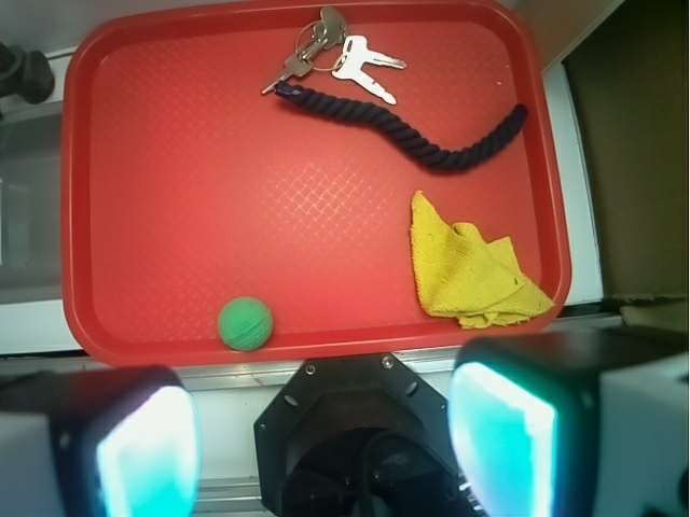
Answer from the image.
[INFO] distance camera to the green rubber ball: 25.2cm.
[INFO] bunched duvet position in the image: Not in the image.
[INFO] red plastic tray (x, y): column 173, row 194
[INFO] soft yellow terry cloth visible: Yes.
